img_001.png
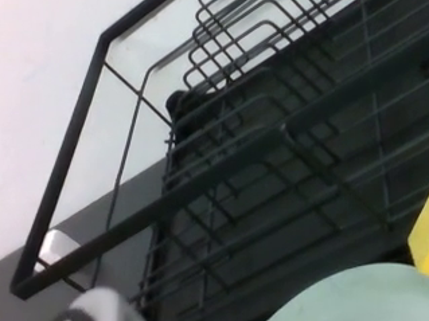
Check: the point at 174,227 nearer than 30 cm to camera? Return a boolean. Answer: False
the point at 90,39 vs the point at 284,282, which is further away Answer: point at 90,39
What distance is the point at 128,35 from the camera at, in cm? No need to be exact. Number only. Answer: 77
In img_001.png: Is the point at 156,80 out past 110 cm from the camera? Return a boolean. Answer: False
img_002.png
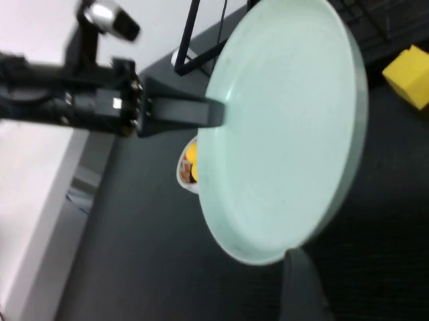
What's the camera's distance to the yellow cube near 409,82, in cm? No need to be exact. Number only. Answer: 38
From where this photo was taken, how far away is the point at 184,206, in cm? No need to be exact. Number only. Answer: 57
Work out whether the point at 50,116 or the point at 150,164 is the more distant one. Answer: point at 150,164
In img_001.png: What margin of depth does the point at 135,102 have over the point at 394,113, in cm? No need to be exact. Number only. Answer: 25
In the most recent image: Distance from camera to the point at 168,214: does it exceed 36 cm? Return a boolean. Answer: True
